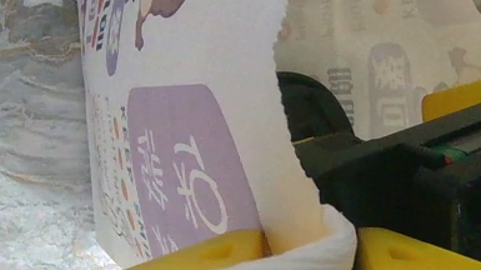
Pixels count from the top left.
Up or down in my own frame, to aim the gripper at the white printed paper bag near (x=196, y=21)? up
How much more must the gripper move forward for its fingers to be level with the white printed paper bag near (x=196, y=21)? 0.044 metres
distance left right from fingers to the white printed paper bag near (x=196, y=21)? 0.027 metres to the left
